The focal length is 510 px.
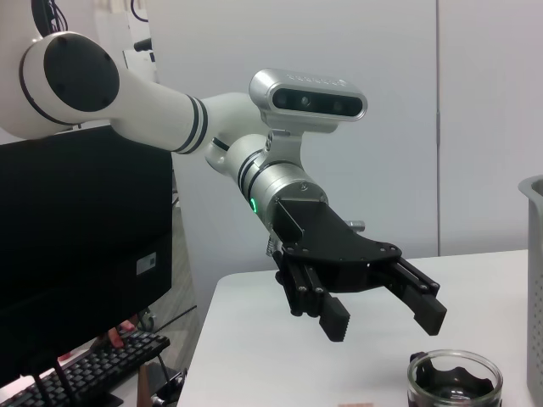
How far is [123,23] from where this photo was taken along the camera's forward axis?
2.52 m

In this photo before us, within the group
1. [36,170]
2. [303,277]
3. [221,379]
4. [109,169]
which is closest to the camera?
[303,277]

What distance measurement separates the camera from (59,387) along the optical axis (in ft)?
2.75

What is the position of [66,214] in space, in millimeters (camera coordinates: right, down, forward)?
(-308, 14, 757)

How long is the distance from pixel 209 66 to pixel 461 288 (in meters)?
0.46

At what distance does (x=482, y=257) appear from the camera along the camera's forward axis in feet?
2.47

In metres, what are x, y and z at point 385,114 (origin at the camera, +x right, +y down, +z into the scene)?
(0.156, -0.131, 0.740)

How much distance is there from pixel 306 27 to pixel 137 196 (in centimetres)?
39.6

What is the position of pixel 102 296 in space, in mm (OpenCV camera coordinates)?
(-289, 151, 857)

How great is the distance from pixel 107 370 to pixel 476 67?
76.0 cm

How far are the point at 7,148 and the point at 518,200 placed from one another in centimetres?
71.2

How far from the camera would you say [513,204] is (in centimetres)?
77.0

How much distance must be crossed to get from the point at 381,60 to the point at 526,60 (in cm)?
19.5

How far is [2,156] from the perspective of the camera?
0.66m

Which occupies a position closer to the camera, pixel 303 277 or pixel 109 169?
pixel 303 277

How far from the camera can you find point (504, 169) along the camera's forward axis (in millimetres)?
754

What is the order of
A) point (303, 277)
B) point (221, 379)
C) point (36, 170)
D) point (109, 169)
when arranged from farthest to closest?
point (109, 169) → point (36, 170) → point (221, 379) → point (303, 277)

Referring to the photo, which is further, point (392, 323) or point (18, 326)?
point (18, 326)

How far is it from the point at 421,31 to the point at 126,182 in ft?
1.65

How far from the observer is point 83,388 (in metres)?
0.85

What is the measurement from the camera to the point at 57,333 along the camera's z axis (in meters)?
0.80

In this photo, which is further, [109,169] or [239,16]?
[109,169]

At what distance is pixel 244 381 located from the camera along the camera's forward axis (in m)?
0.53
